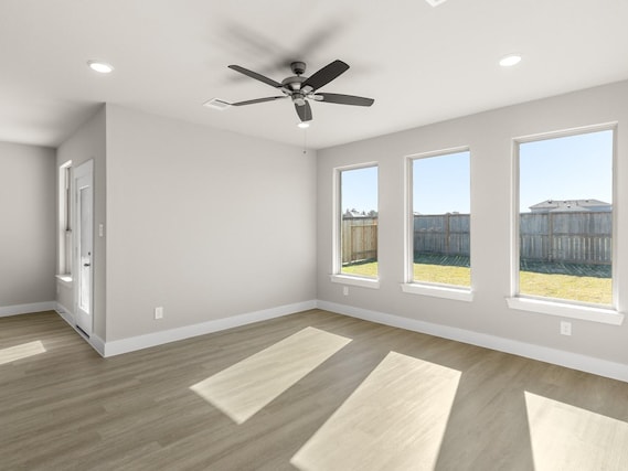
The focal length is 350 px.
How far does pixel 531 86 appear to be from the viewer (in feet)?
10.5

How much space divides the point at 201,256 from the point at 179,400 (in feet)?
6.68

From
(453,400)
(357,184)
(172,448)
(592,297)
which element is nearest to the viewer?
(172,448)

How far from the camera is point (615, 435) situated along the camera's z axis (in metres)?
2.25

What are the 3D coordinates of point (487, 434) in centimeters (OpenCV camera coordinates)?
(112, 129, 227)

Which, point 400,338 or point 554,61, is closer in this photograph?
point 554,61

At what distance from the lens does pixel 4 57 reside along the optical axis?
269cm

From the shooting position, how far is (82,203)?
14.7 ft

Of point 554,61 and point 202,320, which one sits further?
point 202,320

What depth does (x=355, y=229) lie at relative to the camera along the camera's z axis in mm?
5528

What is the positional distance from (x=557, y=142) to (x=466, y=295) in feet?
6.08

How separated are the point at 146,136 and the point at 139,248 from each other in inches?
49.4

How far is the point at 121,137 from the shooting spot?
377 cm

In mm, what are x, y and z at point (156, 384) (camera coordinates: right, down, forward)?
(-1343, 1268, 3017)

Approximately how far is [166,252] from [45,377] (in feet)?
5.22

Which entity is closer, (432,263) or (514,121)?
(514,121)

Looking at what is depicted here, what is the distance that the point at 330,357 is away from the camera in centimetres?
364

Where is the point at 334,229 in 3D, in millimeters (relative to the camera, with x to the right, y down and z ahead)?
(340, -90, 5680)

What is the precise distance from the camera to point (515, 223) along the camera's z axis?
149 inches

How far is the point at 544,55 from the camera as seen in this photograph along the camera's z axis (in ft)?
8.65

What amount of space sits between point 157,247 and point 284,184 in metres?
2.11

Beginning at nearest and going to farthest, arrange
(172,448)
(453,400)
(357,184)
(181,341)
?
(172,448)
(453,400)
(181,341)
(357,184)

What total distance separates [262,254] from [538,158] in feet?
11.8
